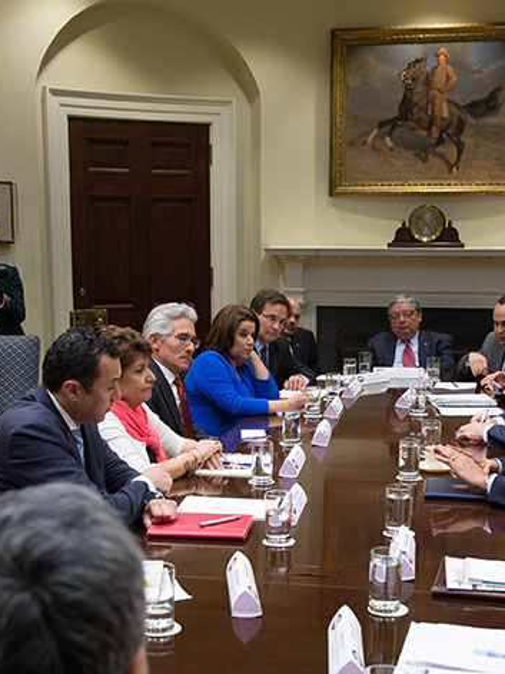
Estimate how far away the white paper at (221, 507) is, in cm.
326.0
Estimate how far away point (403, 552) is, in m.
2.551
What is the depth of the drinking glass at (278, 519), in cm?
285.5
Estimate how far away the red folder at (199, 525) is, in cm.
299.4
